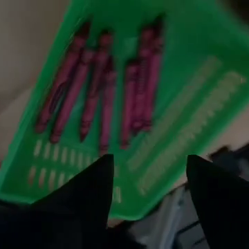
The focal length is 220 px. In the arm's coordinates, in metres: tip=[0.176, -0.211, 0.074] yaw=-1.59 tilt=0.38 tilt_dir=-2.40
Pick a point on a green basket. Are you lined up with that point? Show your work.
Green basket: pixel (199, 90)
Spot straight below the gripper: (116, 91)
Gap right in the picture ≈ 0.058 m
Gap up in the picture ≈ 0.005 m
Picture right, in the arm's axes = (cos(yaw), sin(yaw)) = (cos(-1.59), sin(-1.59)) = (-0.019, -1.000)
Picture up, in the arm's axes = (-sin(yaw), cos(yaw)) = (1.000, -0.019)
Move = gap right * picture right + gap up * picture up = 0.058 * (-0.019, -1.000) + 0.005 * (1.000, -0.019) = (0.004, -0.058) m
Target = tip + move = (0.176, -0.211) + (0.004, -0.058) = (0.180, -0.269) m
Distance to move = sqrt(0.004^2 + (-0.058)^2) = 0.058 m
Lined up (within 0.02 m)? 0.058 >= 0.02, so no
